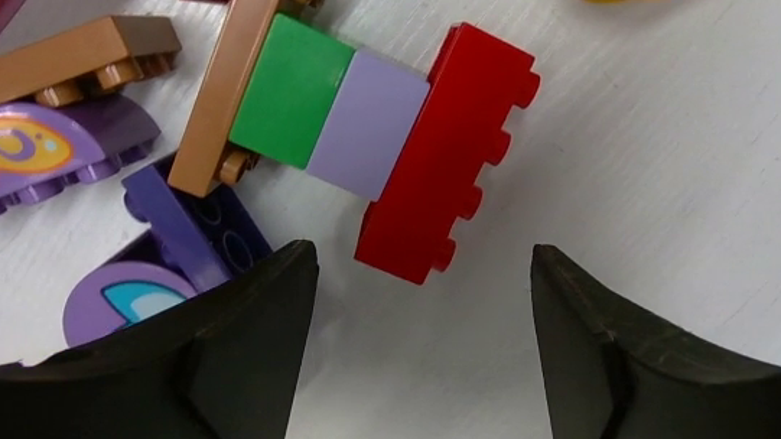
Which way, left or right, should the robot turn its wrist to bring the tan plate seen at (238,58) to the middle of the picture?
Left
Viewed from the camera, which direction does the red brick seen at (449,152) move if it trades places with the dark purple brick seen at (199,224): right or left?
Left
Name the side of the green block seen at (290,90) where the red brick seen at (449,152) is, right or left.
Right
